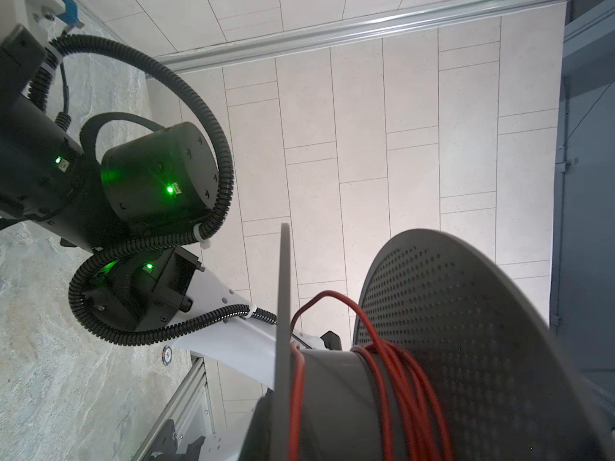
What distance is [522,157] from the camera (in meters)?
0.776

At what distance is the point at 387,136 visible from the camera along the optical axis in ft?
2.465

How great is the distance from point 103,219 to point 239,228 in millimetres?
576

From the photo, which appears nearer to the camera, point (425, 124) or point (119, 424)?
point (119, 424)

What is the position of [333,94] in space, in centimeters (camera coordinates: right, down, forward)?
(5.6, -30.9, 73.1)

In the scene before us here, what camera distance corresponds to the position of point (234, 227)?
29.62 inches

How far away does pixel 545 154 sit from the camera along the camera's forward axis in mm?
777

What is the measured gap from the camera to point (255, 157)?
73.6 centimetres

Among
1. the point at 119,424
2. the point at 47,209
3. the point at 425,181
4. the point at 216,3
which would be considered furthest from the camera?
the point at 425,181

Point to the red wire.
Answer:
(404, 386)

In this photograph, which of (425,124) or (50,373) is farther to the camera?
(425,124)

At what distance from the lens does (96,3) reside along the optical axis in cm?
47.9

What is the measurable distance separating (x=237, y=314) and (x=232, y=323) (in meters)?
0.011

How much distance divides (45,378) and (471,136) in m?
0.932

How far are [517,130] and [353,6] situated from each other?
478mm

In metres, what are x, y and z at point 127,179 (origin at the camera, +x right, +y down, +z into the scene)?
(-0.111, -0.029, 0.162)

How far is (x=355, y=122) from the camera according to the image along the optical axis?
74.2 centimetres

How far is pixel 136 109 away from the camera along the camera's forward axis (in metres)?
0.579
